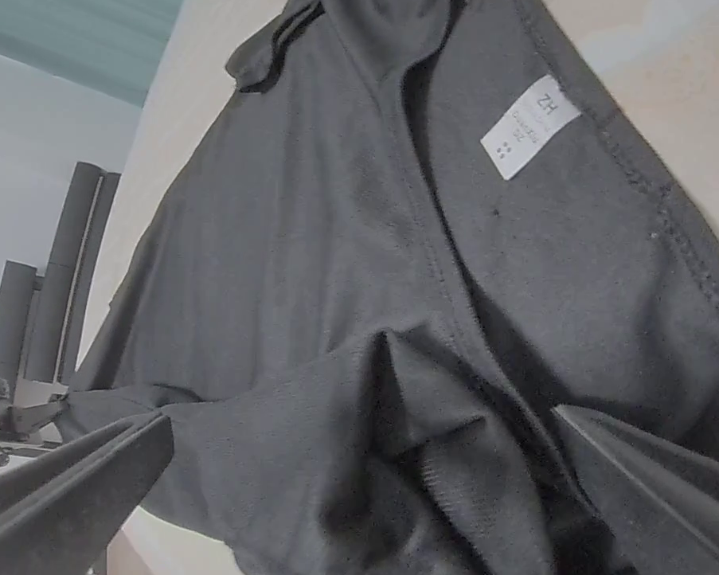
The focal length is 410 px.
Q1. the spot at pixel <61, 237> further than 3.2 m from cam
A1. No

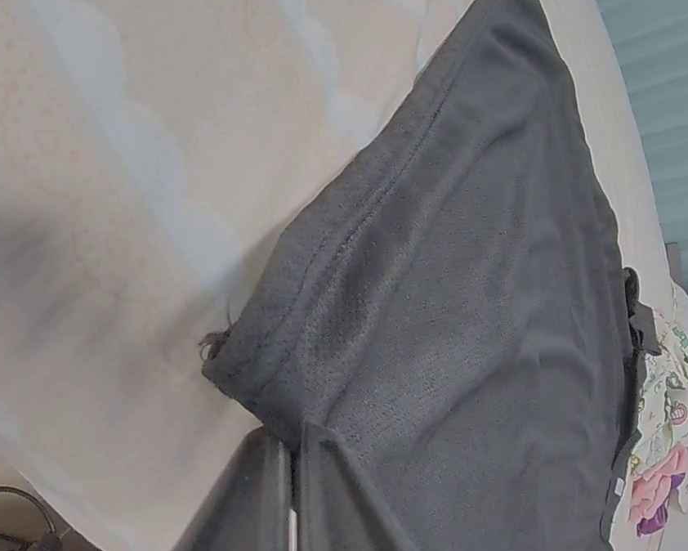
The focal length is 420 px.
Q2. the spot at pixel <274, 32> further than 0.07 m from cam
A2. Yes

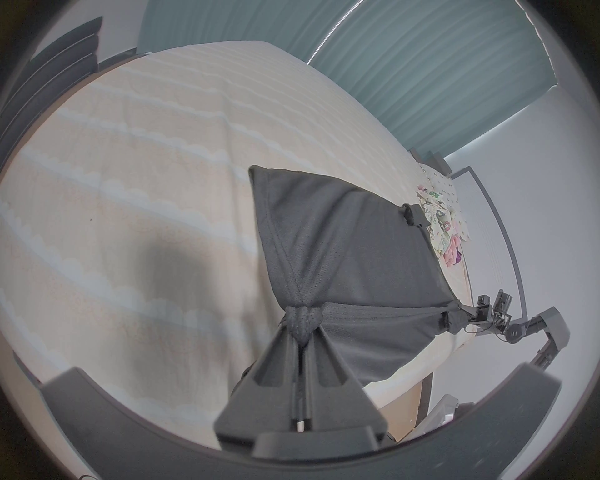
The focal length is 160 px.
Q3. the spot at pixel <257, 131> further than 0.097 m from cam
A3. Yes

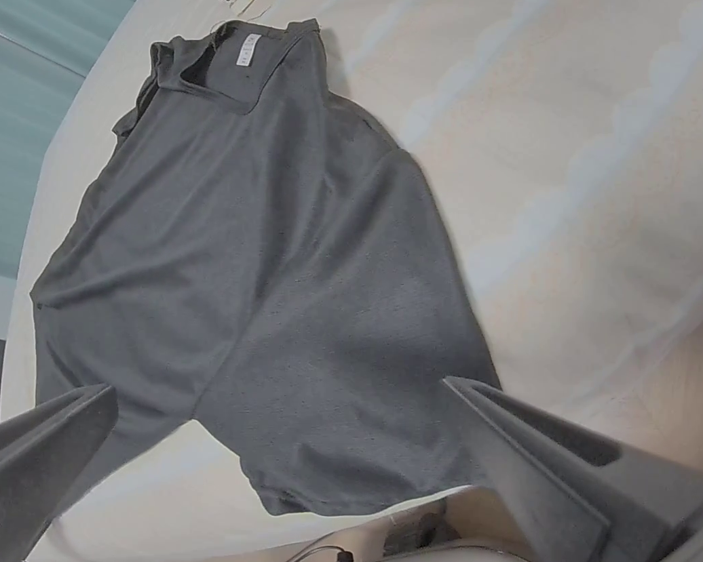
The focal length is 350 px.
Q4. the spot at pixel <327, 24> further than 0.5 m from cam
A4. No

